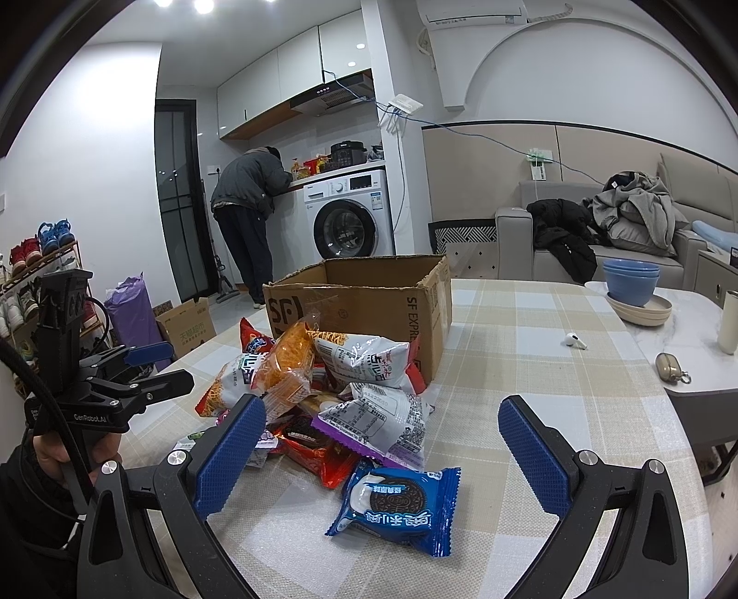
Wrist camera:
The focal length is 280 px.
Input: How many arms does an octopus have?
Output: An octopus has eight arms.
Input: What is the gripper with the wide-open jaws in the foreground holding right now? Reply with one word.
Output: Nothing
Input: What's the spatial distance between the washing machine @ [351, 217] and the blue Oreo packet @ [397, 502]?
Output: 246.2 cm
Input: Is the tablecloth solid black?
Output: No, it has a pale beige and white checked pattern.
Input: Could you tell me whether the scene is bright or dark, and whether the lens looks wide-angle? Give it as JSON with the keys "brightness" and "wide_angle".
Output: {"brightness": "bright", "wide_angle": true}
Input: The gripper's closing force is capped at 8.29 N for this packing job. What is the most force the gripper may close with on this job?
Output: The gripper's closing force is capped at 8.29 N.
